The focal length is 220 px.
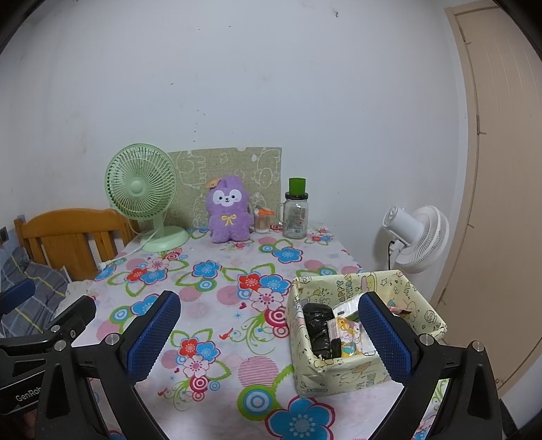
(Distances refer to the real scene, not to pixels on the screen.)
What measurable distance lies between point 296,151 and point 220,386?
27.91 inches

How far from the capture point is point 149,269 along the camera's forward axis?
1.594 feet

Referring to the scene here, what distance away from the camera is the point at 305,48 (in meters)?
0.60

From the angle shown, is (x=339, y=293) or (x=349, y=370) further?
(x=339, y=293)

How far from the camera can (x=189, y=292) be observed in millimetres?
414

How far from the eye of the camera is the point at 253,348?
29.0cm

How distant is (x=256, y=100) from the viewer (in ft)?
2.15

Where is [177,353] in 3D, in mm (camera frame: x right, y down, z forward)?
(-146, 207, 266)

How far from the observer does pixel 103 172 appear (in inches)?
25.14

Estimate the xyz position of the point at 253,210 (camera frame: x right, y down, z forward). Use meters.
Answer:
(-0.064, -0.033, 0.778)

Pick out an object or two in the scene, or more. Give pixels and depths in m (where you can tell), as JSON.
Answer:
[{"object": "yellow cartoon-print box", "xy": [340, 380], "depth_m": 0.178}, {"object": "beige door", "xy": [508, 202]}]

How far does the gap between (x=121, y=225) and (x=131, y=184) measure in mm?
319

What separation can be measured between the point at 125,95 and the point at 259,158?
0.58 meters

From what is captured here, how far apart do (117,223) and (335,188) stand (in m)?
0.85

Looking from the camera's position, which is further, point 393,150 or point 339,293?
point 393,150

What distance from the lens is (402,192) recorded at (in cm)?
83.3

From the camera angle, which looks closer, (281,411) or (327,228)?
(281,411)

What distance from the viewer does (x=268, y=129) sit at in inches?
27.35
